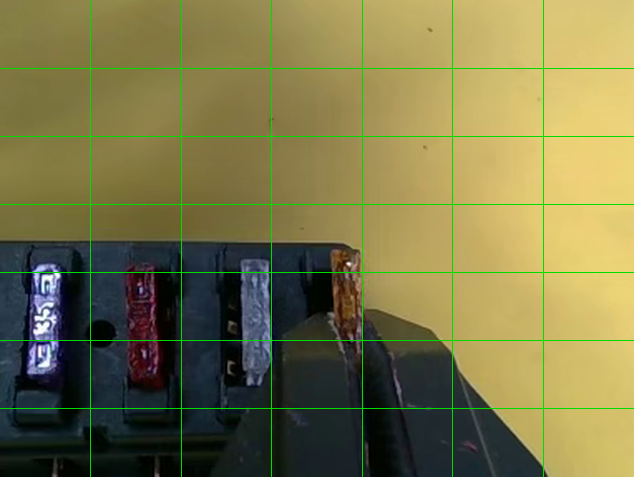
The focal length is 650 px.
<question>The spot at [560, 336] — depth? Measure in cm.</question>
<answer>14.7</answer>
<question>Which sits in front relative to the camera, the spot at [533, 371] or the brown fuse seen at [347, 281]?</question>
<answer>brown fuse seen at [347, 281]</answer>
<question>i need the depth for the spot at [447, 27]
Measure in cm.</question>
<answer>18.0</answer>
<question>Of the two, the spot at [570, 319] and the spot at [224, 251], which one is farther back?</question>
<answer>spot at [570, 319]</answer>
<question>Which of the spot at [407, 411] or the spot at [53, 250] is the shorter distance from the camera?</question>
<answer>spot at [407, 411]</answer>
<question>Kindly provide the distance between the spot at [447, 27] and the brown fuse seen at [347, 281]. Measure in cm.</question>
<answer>10.0</answer>
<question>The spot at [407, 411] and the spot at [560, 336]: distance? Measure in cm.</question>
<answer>8.9</answer>
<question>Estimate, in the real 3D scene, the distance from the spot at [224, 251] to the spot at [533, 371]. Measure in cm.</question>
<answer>7.4</answer>
